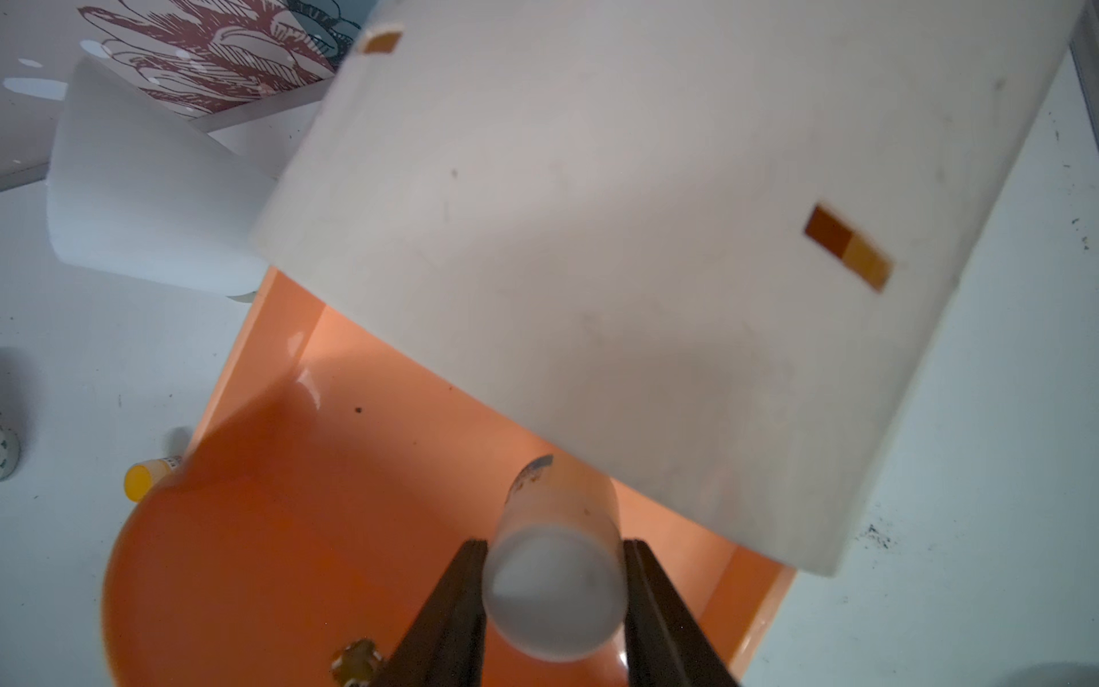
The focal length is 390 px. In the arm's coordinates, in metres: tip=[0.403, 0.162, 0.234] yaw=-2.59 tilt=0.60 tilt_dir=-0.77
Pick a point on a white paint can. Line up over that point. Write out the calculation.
White paint can: at (552, 594)
Going straight down, the gripper lands at: (553, 559)
Error right in the image ≈ 0.002 m
Error up in the image ≈ 0.000 m
Image right, in the arm's axes = (cos(yaw), sin(yaw)) = (cos(-2.59), sin(-2.59)) = (-0.852, -0.524)
Image up, in the arm's axes = (-sin(yaw), cos(yaw)) = (0.524, -0.852)
Move = error right × image right + error up × image up = 0.002 × (-0.852, -0.524) + 0.000 × (0.524, -0.852) = (-0.002, -0.001) m
Target = tip + move = (0.403, 0.162) + (-0.002, -0.001) = (0.401, 0.161) m
Length of the move = √((-0.002)² + (-0.001)²) = 0.002 m
Already lined up (within 0.02 m)? 0.002 < 0.02, so yes
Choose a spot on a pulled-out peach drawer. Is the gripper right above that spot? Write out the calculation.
Pulled-out peach drawer: at (285, 536)
Going straight down, the gripper lands at: (553, 559)
Error right in the image ≈ -0.111 m
Error up in the image ≈ -0.014 m (measured in the arm's xy plane; from this camera angle, the point appears above the landing spot)
Image right, in the arm's axes = (cos(yaw), sin(yaw)) = (cos(-2.59), sin(-2.59)) = (-0.852, -0.524)
Image up, in the arm's axes = (-sin(yaw), cos(yaw)) = (0.524, -0.852)
Move = error right × image right + error up × image up = -0.111 × (-0.852, -0.524) + (-0.014) × (0.524, -0.852) = (0.087, 0.070) m
Target = tip + move = (0.403, 0.162) + (0.087, 0.070) = (0.490, 0.232) m
Length of the move = √(0.087² + 0.070²) = 0.112 m
Lined up (within 0.02 m)? 0.112 ≥ 0.02, so no
